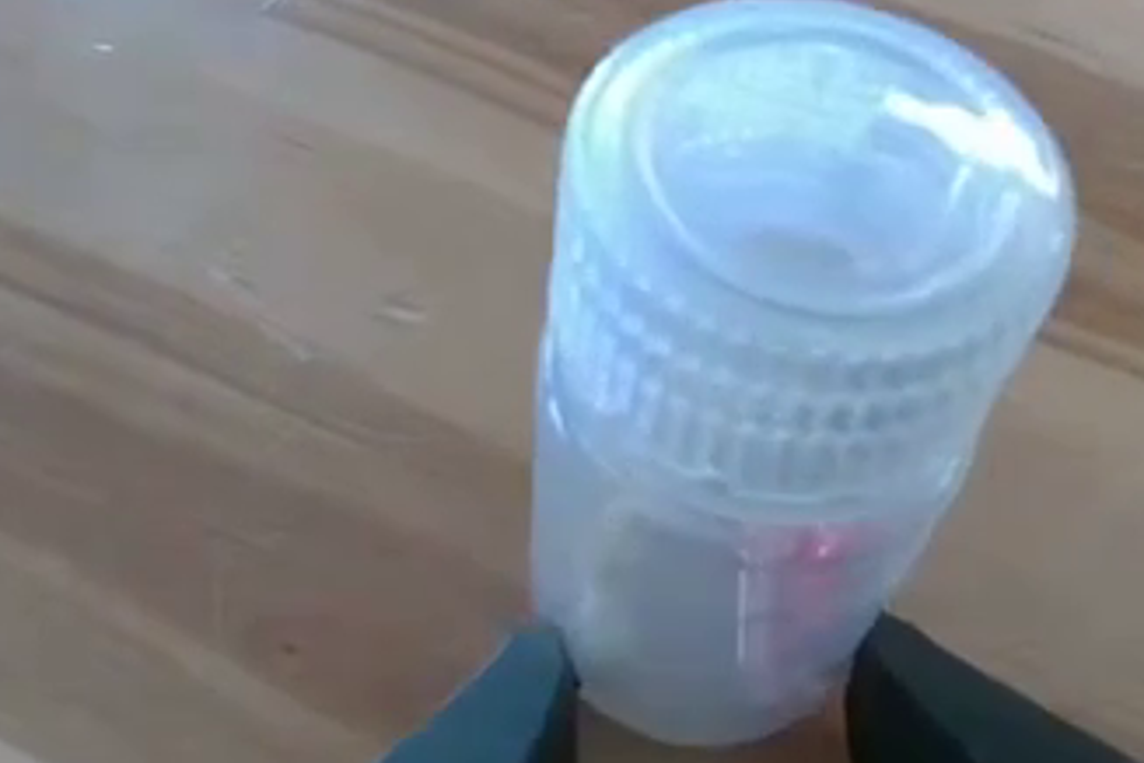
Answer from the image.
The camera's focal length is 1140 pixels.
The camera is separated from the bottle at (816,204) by 71 millimetres.
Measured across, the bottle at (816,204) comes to 31 millimetres.
